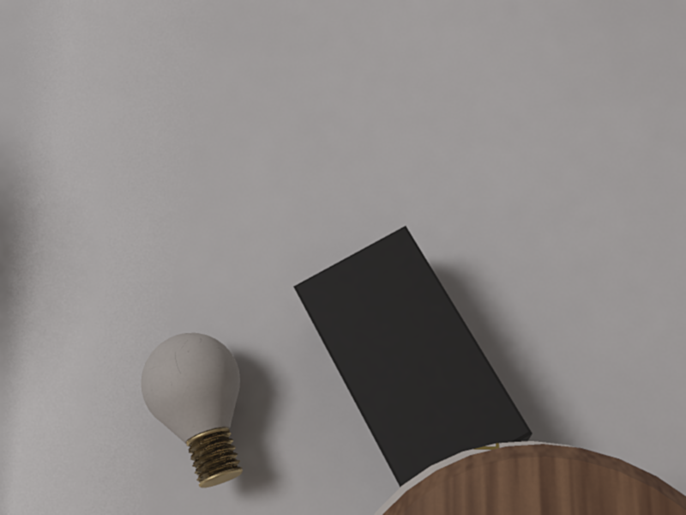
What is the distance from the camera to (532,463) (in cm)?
11.6

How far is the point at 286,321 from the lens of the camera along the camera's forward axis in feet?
0.779

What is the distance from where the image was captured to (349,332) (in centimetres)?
20.5

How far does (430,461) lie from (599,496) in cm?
8.1

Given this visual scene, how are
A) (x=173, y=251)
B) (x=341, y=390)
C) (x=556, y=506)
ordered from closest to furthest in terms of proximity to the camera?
(x=556, y=506) < (x=341, y=390) < (x=173, y=251)

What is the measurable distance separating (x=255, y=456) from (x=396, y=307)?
0.194 ft

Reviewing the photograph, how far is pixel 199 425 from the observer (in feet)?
0.690

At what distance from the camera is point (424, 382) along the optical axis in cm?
19.9

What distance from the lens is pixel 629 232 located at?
9.19 inches

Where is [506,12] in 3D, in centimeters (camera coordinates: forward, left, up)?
(26.2, -5.2, 7.7)

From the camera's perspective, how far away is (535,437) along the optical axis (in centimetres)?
21.8

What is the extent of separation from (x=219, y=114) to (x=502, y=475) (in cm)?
17.6

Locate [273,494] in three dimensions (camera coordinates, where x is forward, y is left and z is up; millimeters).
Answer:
(222, 18, -63)

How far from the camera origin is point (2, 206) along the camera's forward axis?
26.2 centimetres

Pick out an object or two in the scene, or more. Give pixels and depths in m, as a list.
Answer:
- block (408,357): 0.201 m

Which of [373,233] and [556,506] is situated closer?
[556,506]

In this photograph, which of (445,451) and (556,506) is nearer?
(556,506)

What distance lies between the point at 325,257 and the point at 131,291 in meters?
0.059
